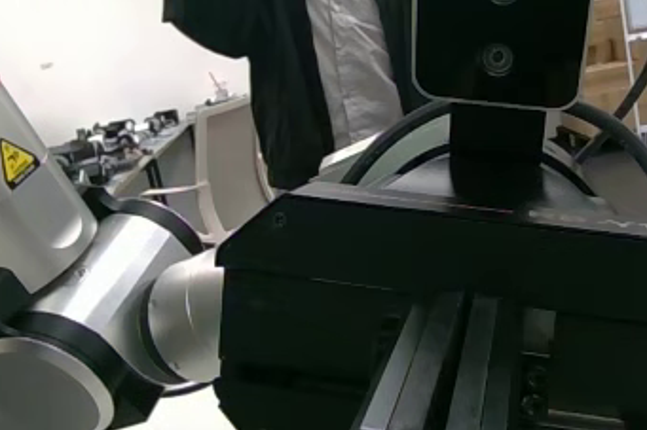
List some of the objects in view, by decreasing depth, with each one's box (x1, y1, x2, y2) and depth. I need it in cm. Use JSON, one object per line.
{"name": "cardboard box", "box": [582, 61, 632, 95], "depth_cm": 468.5}
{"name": "white chair", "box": [142, 97, 273, 244], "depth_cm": 312.5}

